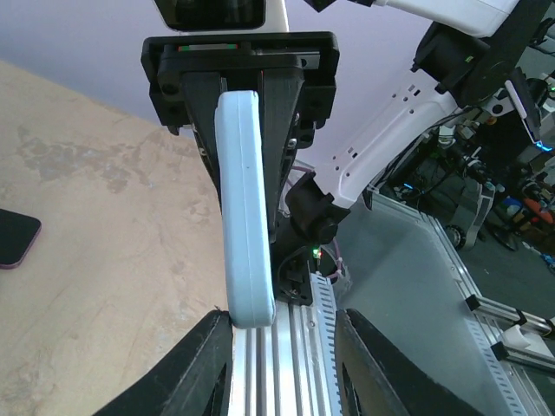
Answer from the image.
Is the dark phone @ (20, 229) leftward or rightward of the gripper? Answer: left
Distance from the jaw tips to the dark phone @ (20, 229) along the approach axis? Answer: 25.6cm
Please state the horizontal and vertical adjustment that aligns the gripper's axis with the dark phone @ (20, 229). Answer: left 29.4cm; down 11.1cm
